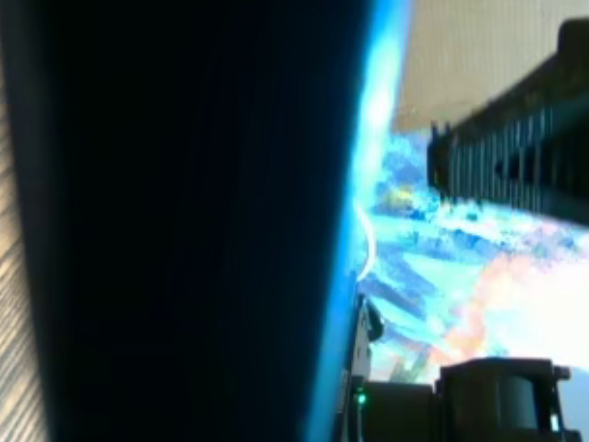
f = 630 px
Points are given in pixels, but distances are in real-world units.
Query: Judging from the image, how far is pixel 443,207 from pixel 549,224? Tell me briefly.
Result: Roughly 155mm.
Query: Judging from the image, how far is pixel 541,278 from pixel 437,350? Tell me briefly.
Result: Roughly 255mm.
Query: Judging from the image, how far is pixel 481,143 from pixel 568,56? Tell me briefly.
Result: Roughly 49mm.
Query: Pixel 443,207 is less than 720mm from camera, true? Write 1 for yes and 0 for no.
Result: 0
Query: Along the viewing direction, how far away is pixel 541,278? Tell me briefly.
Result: Somewhere near 1127mm.
